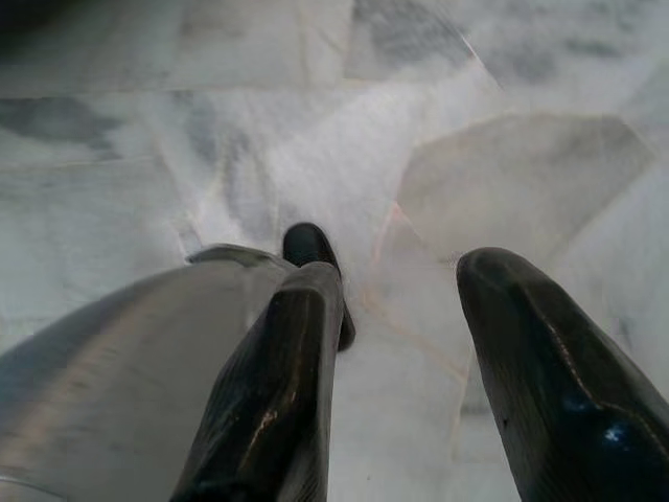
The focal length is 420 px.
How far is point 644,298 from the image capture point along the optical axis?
644 mm

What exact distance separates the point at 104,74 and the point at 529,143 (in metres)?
0.681

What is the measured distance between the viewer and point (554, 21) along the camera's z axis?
24.68 inches

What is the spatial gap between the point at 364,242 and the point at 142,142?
14.76 inches

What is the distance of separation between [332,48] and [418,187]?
0.248 metres

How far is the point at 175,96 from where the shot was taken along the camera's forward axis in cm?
65.0

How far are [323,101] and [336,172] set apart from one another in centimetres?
10.8

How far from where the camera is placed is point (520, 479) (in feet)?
0.237

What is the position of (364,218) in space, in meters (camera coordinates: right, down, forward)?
(0.050, -0.038, 0.640)

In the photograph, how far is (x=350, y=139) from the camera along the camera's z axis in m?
0.640

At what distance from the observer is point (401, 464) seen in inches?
25.86

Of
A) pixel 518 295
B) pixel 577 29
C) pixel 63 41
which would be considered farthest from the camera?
pixel 63 41

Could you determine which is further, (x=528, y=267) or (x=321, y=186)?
(x=321, y=186)

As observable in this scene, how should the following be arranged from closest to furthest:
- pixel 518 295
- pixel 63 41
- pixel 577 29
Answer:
pixel 518 295
pixel 577 29
pixel 63 41

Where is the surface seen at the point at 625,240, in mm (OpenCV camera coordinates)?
(452, -4, 639)

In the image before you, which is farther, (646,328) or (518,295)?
(646,328)

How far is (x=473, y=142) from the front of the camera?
24.88 inches

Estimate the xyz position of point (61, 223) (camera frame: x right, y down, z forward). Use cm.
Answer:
(-42.2, -3.0, 65.7)

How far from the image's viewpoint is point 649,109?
0.633 m

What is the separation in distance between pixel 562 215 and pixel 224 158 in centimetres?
52.5

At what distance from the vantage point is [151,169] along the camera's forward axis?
0.650 m

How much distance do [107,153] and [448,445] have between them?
2.301ft

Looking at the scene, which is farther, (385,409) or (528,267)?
(385,409)
